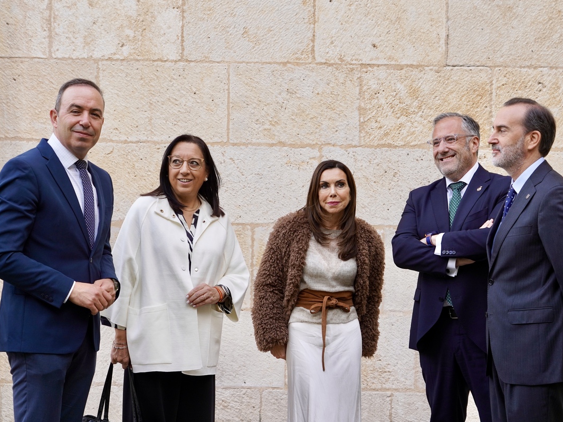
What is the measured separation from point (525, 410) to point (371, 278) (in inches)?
44.7

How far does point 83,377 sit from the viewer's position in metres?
2.72

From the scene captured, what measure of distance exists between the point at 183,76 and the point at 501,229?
2.70 meters

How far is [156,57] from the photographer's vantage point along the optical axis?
4.61m

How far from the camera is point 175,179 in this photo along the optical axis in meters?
3.34

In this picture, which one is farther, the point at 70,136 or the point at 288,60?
the point at 288,60

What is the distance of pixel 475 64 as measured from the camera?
4.60 meters

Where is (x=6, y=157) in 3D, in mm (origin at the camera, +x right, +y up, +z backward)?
(-1985, 383, -4578)

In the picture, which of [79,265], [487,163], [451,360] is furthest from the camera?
[487,163]

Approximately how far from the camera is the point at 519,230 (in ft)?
8.81

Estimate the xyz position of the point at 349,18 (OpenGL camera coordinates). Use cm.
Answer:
(50, 141, -461)

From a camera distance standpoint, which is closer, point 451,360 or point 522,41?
point 451,360

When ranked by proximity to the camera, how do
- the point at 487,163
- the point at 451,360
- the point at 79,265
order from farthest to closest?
the point at 487,163 → the point at 451,360 → the point at 79,265

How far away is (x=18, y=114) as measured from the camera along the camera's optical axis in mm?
4601

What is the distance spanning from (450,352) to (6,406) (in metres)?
3.21

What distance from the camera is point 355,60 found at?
15.1ft

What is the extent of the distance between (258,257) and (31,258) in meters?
2.26

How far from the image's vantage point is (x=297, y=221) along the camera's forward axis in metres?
3.48

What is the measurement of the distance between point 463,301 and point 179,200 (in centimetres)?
157

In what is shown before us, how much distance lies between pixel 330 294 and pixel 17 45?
2.97 m

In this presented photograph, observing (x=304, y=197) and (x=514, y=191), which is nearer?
(x=514, y=191)

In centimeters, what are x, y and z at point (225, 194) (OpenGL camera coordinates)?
(-41, 12, -463)

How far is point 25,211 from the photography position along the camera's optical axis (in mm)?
2479
